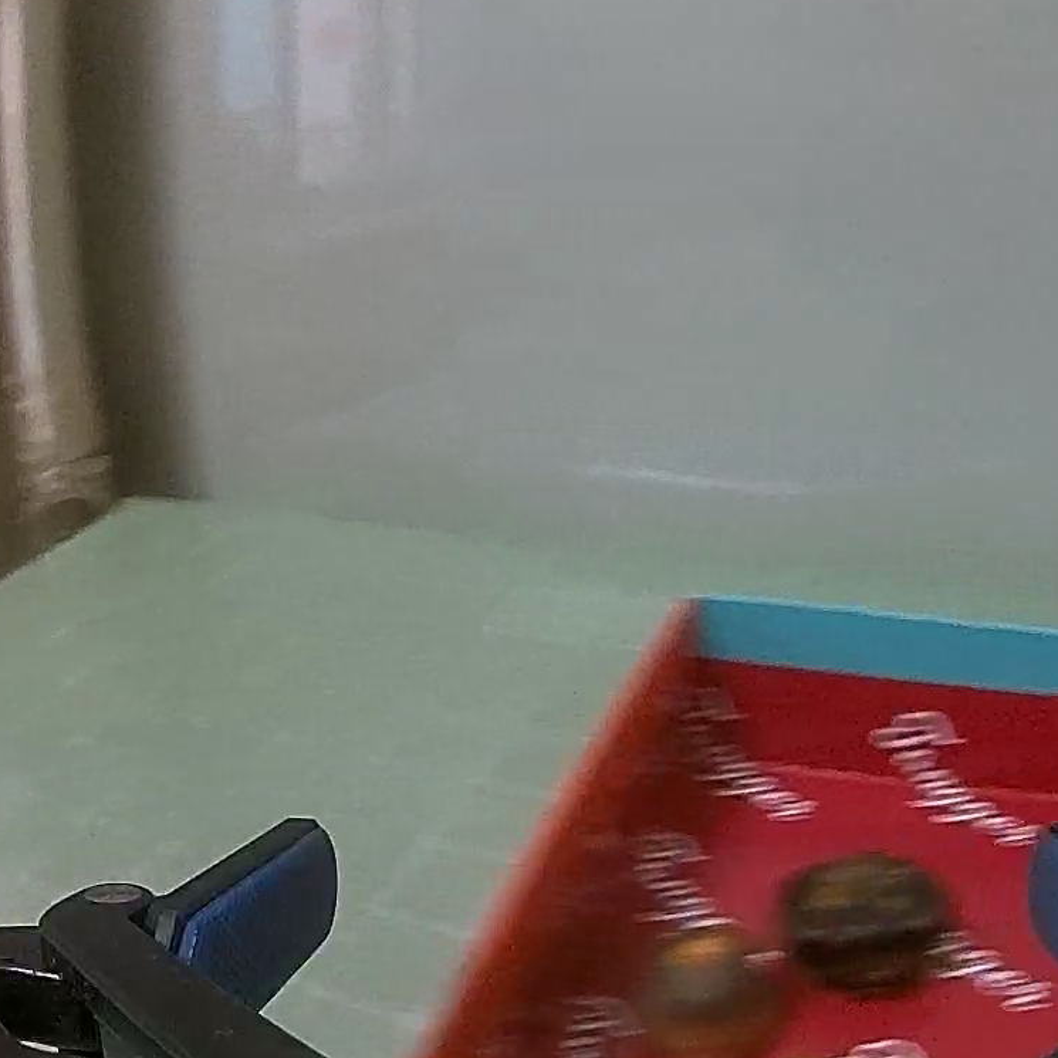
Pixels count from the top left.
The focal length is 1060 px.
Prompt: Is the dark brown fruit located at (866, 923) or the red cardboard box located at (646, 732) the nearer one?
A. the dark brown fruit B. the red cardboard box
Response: A.

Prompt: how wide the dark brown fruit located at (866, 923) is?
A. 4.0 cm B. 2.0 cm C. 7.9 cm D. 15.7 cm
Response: A.

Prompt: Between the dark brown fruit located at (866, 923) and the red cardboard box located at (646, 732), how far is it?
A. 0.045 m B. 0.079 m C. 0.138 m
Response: B.

